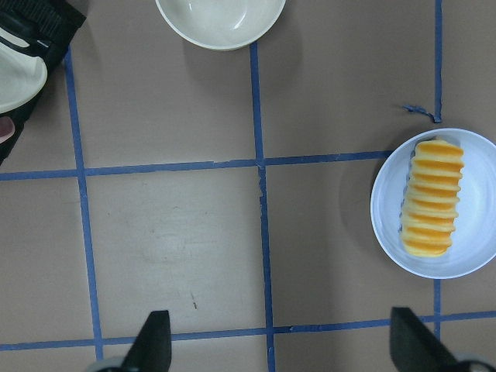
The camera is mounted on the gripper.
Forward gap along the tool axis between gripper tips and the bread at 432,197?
Roughly 29.5 centimeters.
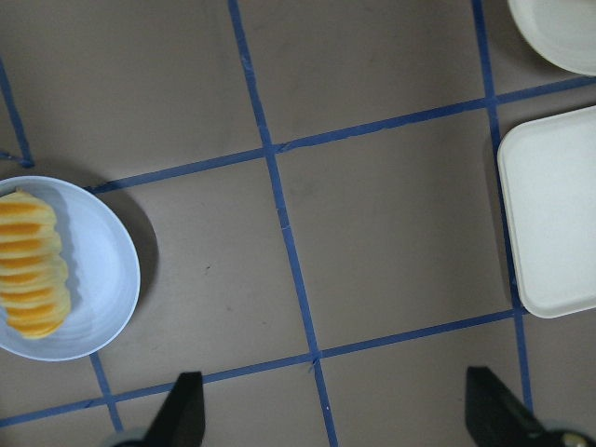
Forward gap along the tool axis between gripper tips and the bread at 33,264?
Roughly 27.0 centimeters.
